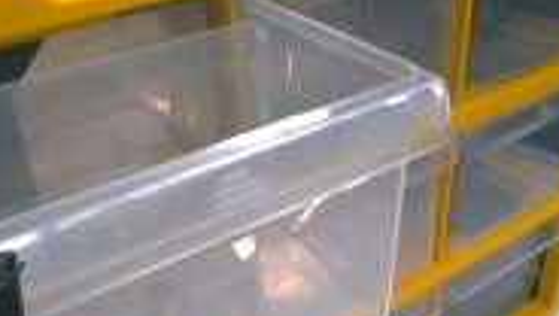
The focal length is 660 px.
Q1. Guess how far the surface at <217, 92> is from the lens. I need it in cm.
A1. 20.6 cm from the camera.

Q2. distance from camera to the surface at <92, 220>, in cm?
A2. Around 11.0 cm.

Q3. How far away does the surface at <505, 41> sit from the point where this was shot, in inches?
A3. 13.1 in.

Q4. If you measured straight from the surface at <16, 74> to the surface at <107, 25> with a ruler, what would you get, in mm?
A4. Somewhere around 30 mm.

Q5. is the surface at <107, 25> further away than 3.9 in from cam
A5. Yes

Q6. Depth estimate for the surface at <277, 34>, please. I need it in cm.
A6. 20.2 cm, roughly.

